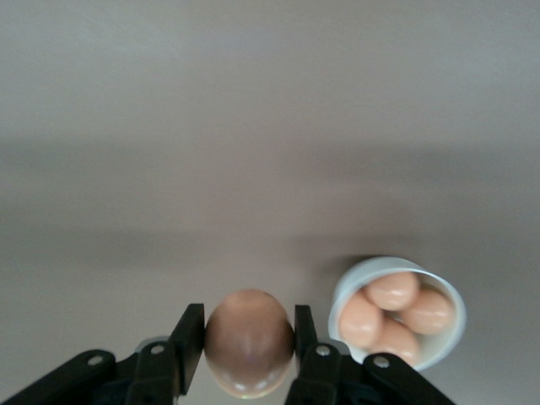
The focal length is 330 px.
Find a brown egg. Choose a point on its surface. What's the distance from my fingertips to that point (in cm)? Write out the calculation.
Where the fingertips would meet: at (250, 322), depth ~ 16.4 cm
Brown egg: at (396, 341), depth ~ 29.9 cm
Ahead = object depth - fingertip depth = 29.9 - 16.4 = 13.5 cm
Right of the fingertips ~ 12.6 cm
Down from the fingertips ~ 6.7 cm
Straight-line distance = sqrt(ahead**2 + right**2 + down**2) = sqrt(13.5**2 + 12.6**2 + 6.7**2) = 19.6 cm
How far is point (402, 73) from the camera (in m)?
0.270
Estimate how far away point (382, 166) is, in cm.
29.5
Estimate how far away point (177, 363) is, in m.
0.117
